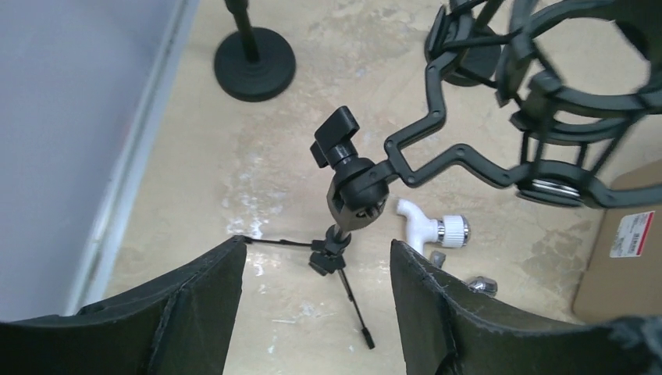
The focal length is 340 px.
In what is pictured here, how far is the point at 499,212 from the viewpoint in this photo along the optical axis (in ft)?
1.401

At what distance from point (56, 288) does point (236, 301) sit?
0.390 m

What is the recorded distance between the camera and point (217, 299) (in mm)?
108

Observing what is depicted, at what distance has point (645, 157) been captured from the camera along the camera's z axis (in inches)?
18.07

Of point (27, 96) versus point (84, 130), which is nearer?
point (27, 96)

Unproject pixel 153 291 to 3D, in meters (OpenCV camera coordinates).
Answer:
(-0.047, 0.026, 0.085)

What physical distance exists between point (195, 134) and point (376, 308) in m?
0.311

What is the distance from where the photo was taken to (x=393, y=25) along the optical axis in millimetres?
490

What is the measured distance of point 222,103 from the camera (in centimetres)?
44.1

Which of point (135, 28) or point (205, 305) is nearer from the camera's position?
point (205, 305)

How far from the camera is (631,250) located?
0.354 metres

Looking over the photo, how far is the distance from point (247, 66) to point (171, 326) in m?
0.418

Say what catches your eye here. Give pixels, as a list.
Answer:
- tripod stand [354,196]

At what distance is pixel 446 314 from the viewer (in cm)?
7.7

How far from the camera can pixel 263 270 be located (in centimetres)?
39.1

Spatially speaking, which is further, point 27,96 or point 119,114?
point 119,114

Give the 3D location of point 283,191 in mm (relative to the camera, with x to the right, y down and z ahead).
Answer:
(-65, 1, 417)

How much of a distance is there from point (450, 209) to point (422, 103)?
150 millimetres
